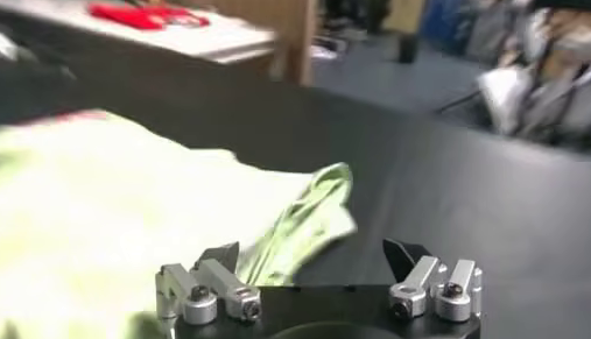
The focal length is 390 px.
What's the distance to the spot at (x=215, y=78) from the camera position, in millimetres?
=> Roughly 622 millimetres from the viewpoint.
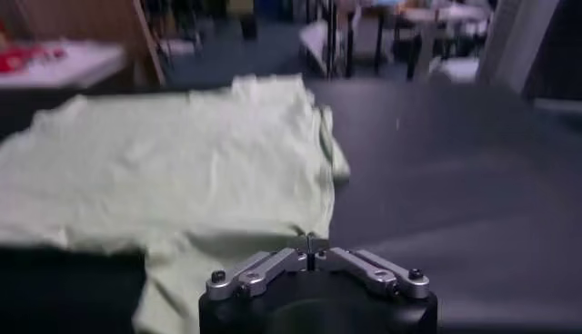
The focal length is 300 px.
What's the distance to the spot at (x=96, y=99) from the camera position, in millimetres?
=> Roughly 676 millimetres from the viewpoint.
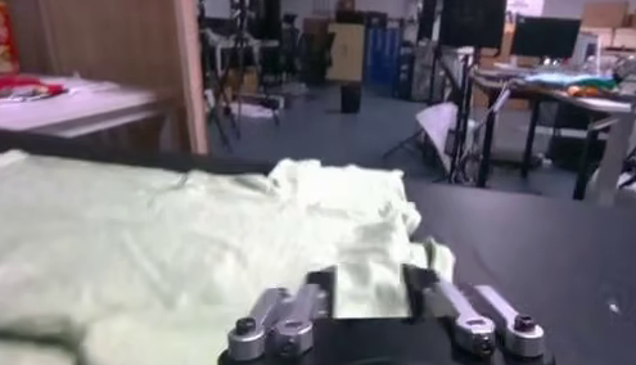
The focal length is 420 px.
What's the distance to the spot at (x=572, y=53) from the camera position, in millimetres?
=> Roughly 3320 millimetres from the viewpoint.
